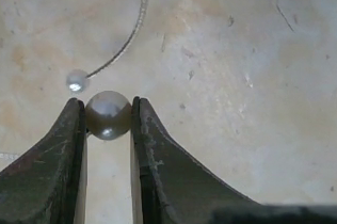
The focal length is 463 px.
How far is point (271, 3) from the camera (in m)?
0.179
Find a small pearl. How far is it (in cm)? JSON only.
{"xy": [75, 80], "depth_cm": 24.9}
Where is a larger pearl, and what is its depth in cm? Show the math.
Pixel: (108, 119)
Opposite edges: (108, 90), (108, 140)
Span in the image = 140 - 90 = 50 px
True span: about 1.5 cm
Distance = focal length * true span / span in the image = 463 * 1.5 / 50 = 13.9 cm
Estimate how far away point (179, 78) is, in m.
0.214
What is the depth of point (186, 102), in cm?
21.7
